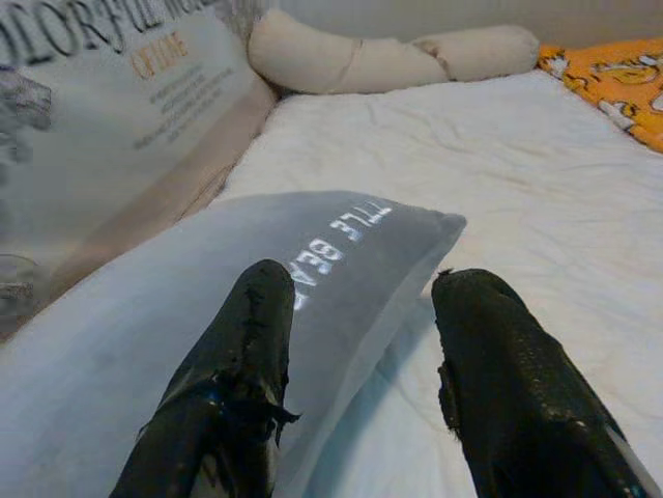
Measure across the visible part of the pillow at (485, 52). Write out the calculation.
Physical size ≈ 24.5 cm
Edges: (437, 60), (537, 45)
Apparent size = √((537 − 437)² + (60 − 45)²) = 101 px
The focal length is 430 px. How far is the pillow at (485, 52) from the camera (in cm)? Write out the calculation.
Depth = focal length × physical size ÷ apparent size = 430 × 24.5 ÷ 101 = 104.3 cm
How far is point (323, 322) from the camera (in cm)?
25.1
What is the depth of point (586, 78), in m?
0.910
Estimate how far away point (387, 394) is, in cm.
35.4
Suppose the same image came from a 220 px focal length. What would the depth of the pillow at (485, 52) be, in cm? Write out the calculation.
Depth = focal length × physical size ÷ apparent size = 220 × 24.5 ÷ 101 = 53.4 cm
